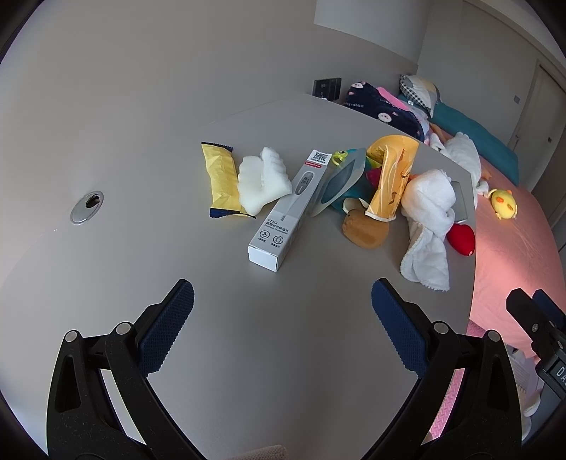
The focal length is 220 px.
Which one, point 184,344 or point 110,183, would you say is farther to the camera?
point 110,183

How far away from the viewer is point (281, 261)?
7.47 inches

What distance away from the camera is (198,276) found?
178mm

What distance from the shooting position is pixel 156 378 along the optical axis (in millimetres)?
115

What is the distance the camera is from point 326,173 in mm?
260

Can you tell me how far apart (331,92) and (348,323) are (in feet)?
2.365

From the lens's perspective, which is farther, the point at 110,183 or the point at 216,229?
the point at 110,183

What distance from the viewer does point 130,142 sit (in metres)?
0.262

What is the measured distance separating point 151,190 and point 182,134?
15.1 cm

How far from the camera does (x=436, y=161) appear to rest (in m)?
0.366

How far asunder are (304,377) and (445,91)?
3.179 m

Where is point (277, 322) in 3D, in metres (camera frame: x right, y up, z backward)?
(-0.005, -0.076, -0.159)

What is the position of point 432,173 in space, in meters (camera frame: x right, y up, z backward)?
(0.149, 0.052, -0.178)

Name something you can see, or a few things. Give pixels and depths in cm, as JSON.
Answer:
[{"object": "thermometer box", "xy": [287, 209], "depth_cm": 20.0}, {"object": "grey tabletop", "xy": [283, 354], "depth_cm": 14.3}, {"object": "white towel", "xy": [428, 219], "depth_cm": 17.8}, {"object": "orange snack bag", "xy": [391, 177], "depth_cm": 17.1}, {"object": "yellow snack wrapper", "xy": [221, 179], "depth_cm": 21.8}]

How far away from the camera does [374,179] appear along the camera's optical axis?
19.3 centimetres

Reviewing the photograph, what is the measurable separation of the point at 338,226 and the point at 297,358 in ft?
0.458

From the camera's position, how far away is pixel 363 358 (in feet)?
0.465

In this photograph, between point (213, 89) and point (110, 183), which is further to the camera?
point (213, 89)
